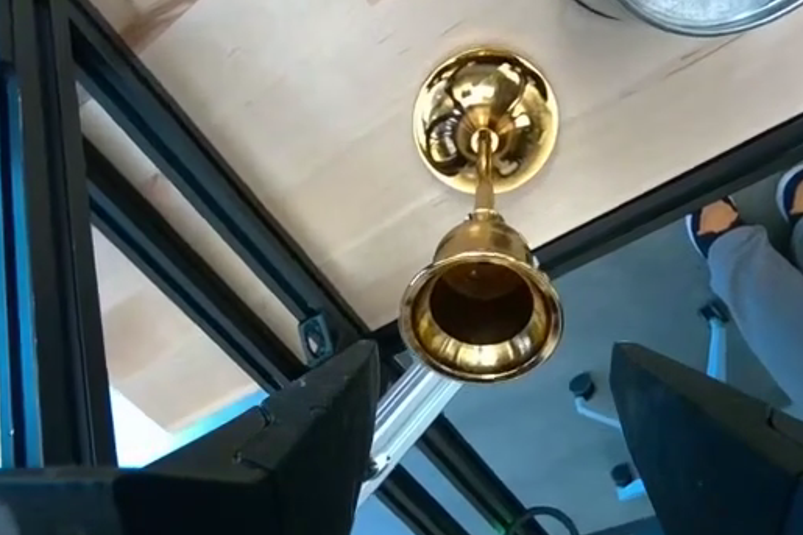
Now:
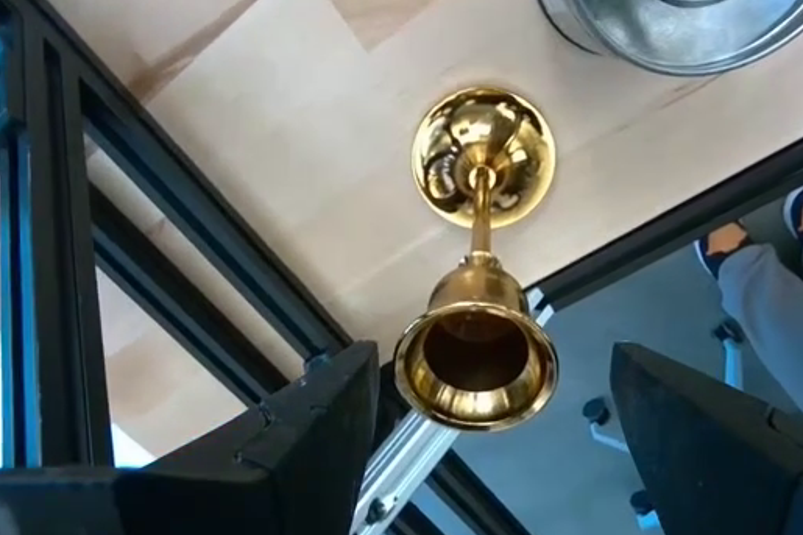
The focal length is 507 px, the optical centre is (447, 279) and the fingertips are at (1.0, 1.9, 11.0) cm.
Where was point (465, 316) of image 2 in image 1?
[470, 270]
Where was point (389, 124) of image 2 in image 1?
[390, 82]
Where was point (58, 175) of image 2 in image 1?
[50, 121]
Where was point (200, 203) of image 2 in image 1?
[195, 158]
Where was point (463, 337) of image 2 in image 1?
[468, 294]
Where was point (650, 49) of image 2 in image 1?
[664, 7]
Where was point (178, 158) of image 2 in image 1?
[173, 110]
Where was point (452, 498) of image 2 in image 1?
[441, 458]
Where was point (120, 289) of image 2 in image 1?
[114, 246]
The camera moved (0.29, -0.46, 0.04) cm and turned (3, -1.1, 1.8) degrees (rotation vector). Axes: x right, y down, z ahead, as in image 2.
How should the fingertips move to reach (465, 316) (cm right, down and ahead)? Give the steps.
Same point in image 1: (470, 270)
Lens distortion: small
Corrected for the turn = (470, 270) rotated by (-3, 1.1, -1.8) degrees = (480, 296)
Shift in y = 296 − 316 = -20 px
Pixels from centre = 296 − 279 = 17 px
Depth = (focal length × move down − pixels from centre × move ahead) ÷ shift = (507 × (-0.46) − 17 × 0.04) ÷ (-20) = (-233.22 − 0.68) ÷ (-20) = -233.9 ÷ (-20) = 11.7 cm
Right of the camera = (x − centre x) × depth ÷ focal length = (465 − 447) × 11.7 ÷ 507 = 0.4 cm
Down from the camera = (y − centre y) × depth ÷ focal length = (316 − 279) × 11.7 ÷ 507 = 0.9 cm
From the fingertips = (right, down, depth) − fingertips = (0.4, 0.9, 11.7) − (1.0, 1.9, 11.0) = (-0.6, -1.0, 0.7) cm
If I closed now, would that point be between the fingertips? maybe
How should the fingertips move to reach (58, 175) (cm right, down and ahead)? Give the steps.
Same point in image 1: (50, 121)
Lens distortion: small, but there's too little parallax to triangulate reliably
Estimated depth ≈ 19.1 cm
Right of the camera ≈ -14.9 cm
Down from the camera ≈ -4.0 cm
From the fingertips = (right, down, depth) − fingertips = (-14.9, -4.0, 19.1) − (1.0, 1.9, 11.0) = (-15.9, -5.9, 8.1) cm
If I closed now, would that point be between the fingertips? no
